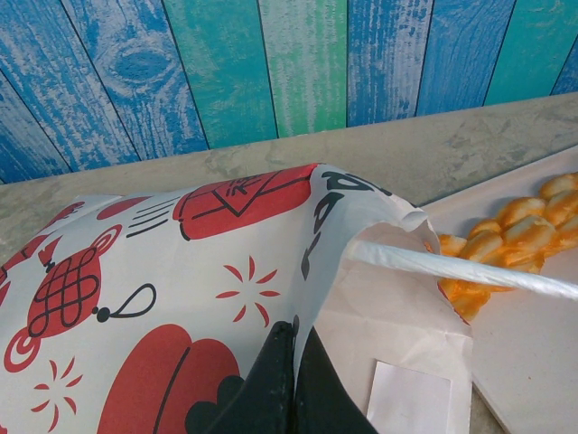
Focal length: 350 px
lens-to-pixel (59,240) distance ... 17.3 cm
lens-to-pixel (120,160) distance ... 47.6 cm
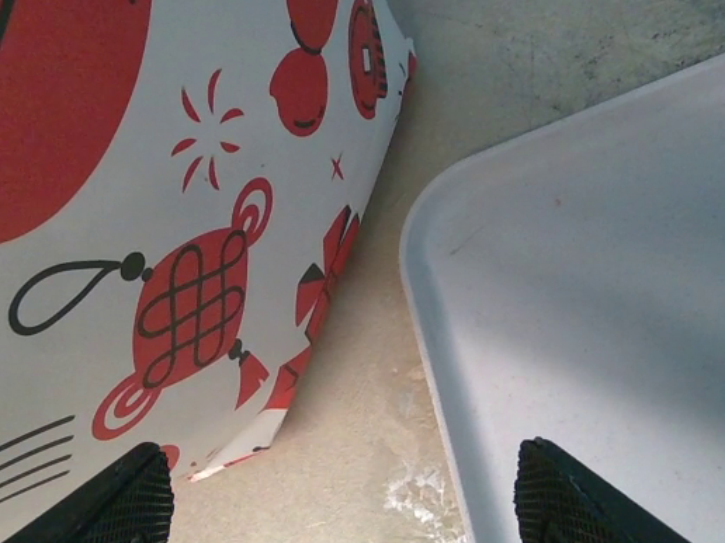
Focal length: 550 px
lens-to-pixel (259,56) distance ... 11.0 cm
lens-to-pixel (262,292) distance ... 13.8 cm
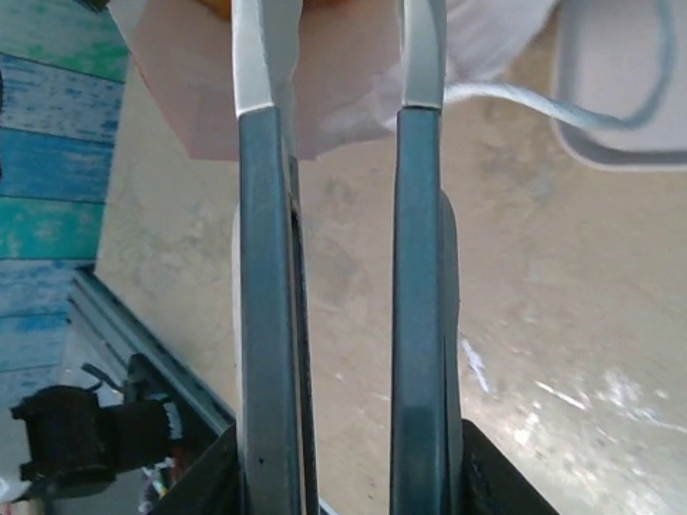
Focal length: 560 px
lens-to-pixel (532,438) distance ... 28.9 cm
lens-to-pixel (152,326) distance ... 59.0 cm
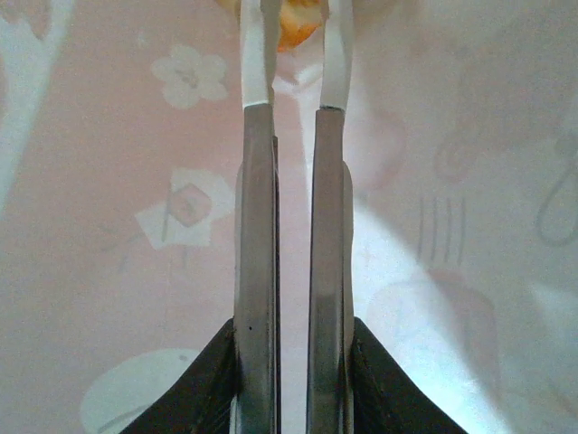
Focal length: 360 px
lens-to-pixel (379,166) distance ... 18.7 cm
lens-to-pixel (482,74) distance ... 15.3 cm
